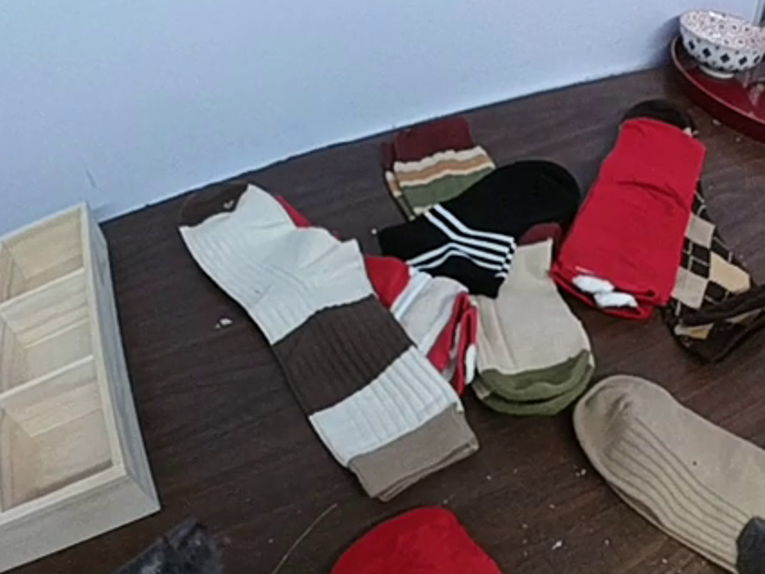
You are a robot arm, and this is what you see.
If a printed copy of the photo were rotated by 180 degrees once, where would the red sock at (627,236) be, left or right? Format: JSON

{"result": "left"}

Is 'go left' good advice for getting the gripper to the tan sock at (683,470), judging by the camera view? Format: JSON

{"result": "no"}

